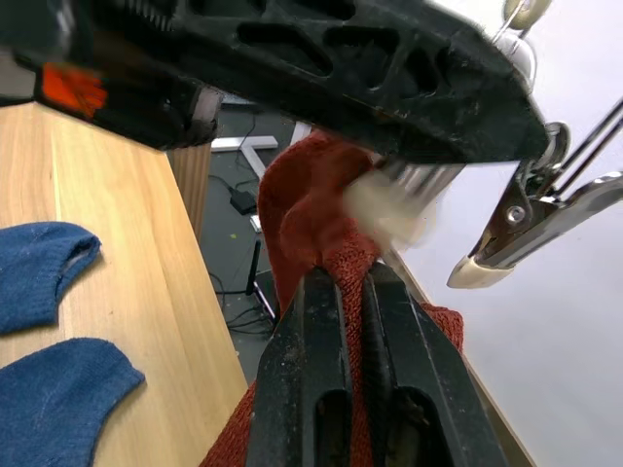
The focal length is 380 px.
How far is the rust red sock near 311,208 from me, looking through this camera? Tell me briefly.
Roughly 10.1 cm from the viewpoint.
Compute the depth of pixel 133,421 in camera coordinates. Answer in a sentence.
Pixel 133,421 sits about 22.5 cm away.
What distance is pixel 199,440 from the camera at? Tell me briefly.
Around 22.9 cm.
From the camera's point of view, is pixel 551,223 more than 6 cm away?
Yes
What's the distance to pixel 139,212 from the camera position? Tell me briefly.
34.6 cm from the camera.
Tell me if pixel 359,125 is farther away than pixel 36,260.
No
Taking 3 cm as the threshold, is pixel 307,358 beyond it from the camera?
Yes
